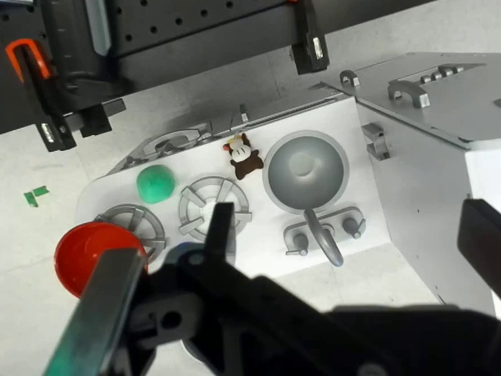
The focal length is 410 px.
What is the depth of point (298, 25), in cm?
41.8
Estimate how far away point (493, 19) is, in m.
1.16
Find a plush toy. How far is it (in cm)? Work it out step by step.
Pixel: (245, 160)
Edge pixels: (234, 138), (251, 171)
Span in pixels = sqrt((251 - 234)^2 + (171 - 138)^2) = 37 px
Actual span: about 6.7 cm
Distance from the camera = focal length * actual span / span in pixels = 410 * 6.7 / 37 = 74.2 cm
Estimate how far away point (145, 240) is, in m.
0.79
